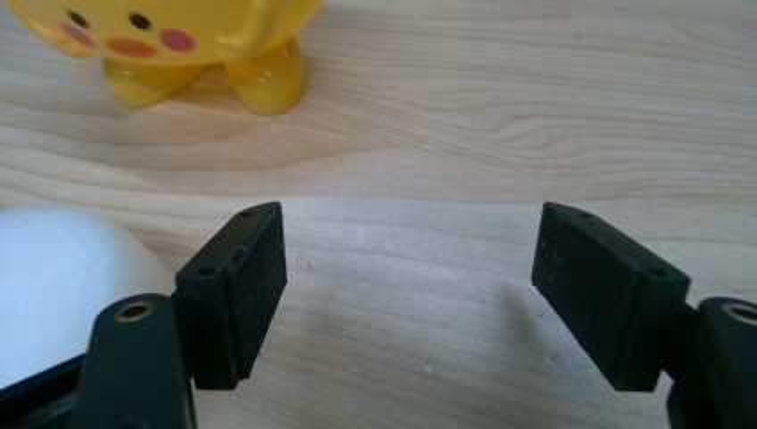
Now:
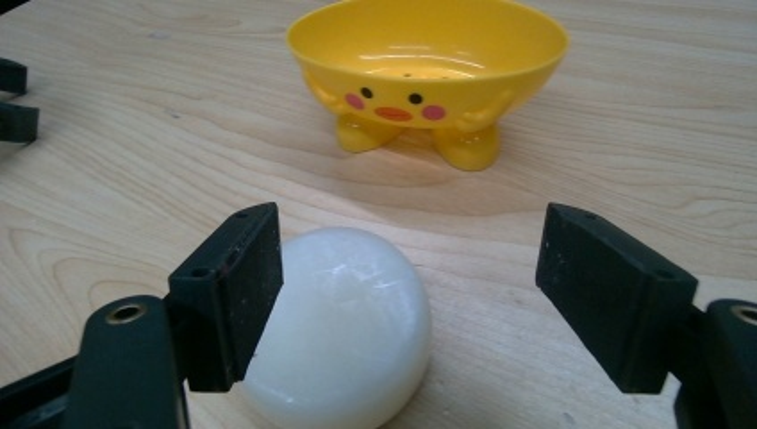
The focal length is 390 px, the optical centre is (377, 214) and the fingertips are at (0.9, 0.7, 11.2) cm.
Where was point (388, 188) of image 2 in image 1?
[170, 147]
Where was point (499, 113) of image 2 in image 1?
[263, 34]
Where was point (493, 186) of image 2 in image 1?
[295, 130]
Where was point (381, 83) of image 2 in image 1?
[83, 2]
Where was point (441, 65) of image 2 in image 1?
out of view
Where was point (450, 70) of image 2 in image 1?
out of view
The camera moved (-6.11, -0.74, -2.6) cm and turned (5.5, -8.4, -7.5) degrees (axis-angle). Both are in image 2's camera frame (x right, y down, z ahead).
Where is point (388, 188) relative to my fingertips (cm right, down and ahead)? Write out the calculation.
In image 1: (170, 147)
Lens distortion: small
Without the rotation = (170, 147) rotated by (-5.5, 8.4, 7.5) degrees = (248, 167)
Shift in x = 248 - 388 = -140 px
Pixels from centre = 248 - 377 = -129 px
Depth = (focal length * move right - pixels from centre * move ahead) / shift = (390 * (-6.11) - (-129) * (-2.6)) / (-140) = (-2382.9 - 335.4) / (-140) = -2718.3 / (-140) = 19.4 cm
Right of the camera = (x - centre x) * depth / focal length = (388 - 377) * 19.4 / 390 = 0.5 cm
Down from the camera = (y - centre y) * depth / focal length = (188 - 214) * 19.4 / 390 = -1.3 cm
From the fingertips = (right, down, depth) - fingertips = (0.5, -1.3, 19.4) - (0.9, 0.7, 11.2) = (-0.4, -2.0, 8.2) cm
Is that point where the fingertips would close? no
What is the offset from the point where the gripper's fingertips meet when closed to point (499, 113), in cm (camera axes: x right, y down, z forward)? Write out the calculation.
In image 1: (263, 34)
Lens distortion: small
Without the rotation = (263, 34) rotated by (-5.5, 8.4, 7.5) degrees = (346, 73)
Shift in x = 346 - 499 = -153 px
Pixels from centre = 346 - 377 = -31 px
Depth = (focal length * move right - pixels from centre * move ahead) / shift = (390 * (-6.11) - (-31) * (-2.6)) / (-153) = (-2382.9 - 80.6) / (-153) = -2463.5 / (-153) = 16.1 cm
Right of the camera = (x - centre x) * depth / focal length = (499 - 377) * 16.1 / 390 = 5.0 cm
Down from the camera = (y - centre y) * depth / focal length = (113 - 214) * 16.1 / 390 = -4.2 cm
From the fingertips = (right, down, depth) - fingertips = (5.0, -4.2, 16.1) - (0.9, 0.7, 11.2) = (4.1, -4.9, 4.9) cm
Is that point where the fingertips would close? no
